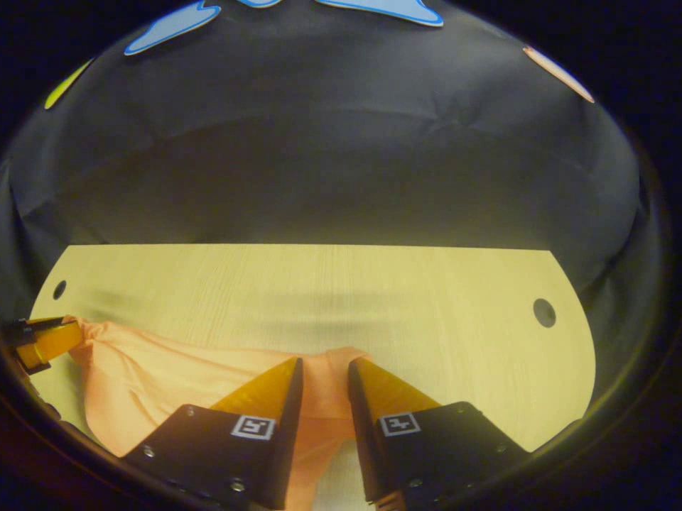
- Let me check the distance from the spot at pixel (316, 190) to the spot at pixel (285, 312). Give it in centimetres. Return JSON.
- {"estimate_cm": 16.1}
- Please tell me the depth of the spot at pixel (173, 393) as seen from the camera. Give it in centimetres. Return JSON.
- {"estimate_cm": 12.9}
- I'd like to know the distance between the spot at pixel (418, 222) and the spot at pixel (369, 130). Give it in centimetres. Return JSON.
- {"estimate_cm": 15.2}
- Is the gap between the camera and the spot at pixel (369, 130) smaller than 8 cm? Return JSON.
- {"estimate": false}
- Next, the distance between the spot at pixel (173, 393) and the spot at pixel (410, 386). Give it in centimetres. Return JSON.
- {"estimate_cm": 20.4}
